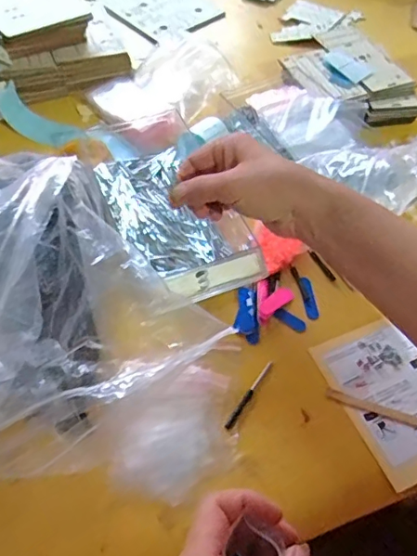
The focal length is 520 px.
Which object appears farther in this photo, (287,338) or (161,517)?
(287,338)

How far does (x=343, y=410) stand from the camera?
0.470 metres

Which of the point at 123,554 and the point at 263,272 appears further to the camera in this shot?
the point at 263,272

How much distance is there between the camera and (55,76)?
0.681 m

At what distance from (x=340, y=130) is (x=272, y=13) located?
14.34 inches

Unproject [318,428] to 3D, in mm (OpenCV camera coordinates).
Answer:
(95, 130, 463)

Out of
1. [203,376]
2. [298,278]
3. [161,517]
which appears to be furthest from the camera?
[298,278]

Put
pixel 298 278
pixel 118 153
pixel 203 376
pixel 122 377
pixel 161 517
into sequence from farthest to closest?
pixel 118 153 > pixel 298 278 > pixel 203 376 > pixel 161 517 > pixel 122 377

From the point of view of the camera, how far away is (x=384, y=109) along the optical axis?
683mm

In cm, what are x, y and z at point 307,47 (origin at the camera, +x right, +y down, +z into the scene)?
(14.5, -33.7, 74.6)

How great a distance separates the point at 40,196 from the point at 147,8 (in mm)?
604

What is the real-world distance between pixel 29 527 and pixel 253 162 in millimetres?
333

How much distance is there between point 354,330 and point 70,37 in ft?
1.719

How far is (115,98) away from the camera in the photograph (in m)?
0.687

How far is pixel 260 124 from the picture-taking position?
24.31 inches

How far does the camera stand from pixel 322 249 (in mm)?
414

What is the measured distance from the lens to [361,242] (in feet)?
1.266

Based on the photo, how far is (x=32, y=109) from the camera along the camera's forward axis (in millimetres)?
667

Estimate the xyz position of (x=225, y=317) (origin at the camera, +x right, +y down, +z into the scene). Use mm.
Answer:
(16, 39, 521)

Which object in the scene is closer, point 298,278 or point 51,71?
point 298,278

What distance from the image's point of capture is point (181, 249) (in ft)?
1.799

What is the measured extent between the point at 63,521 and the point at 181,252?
10.49 inches

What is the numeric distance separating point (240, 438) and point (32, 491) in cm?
17.1
